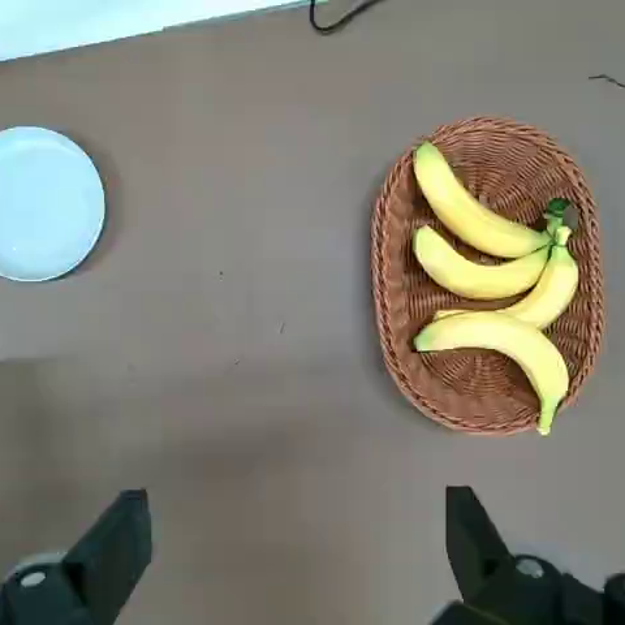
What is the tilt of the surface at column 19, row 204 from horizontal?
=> 1 degree
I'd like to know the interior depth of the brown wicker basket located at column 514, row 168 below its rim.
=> 1.7 inches
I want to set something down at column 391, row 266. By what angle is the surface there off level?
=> 46 degrees
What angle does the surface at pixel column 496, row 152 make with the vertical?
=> 44 degrees
